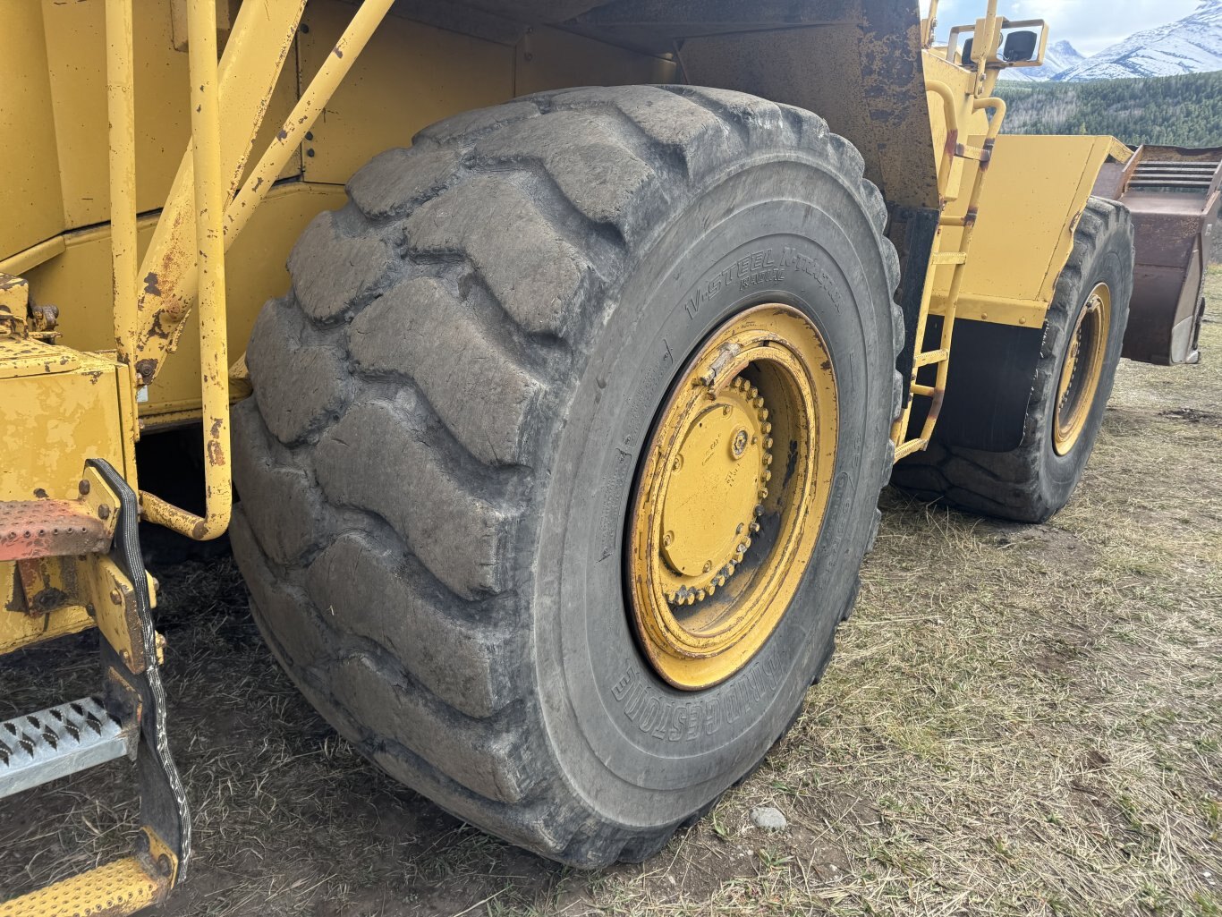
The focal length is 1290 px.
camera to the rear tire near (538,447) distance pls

Approx. 264 cm

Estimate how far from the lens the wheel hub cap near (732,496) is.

Approx. 339 cm

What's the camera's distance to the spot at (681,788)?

Approx. 320 cm

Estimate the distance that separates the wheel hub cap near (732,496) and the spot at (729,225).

Approx. 75 cm

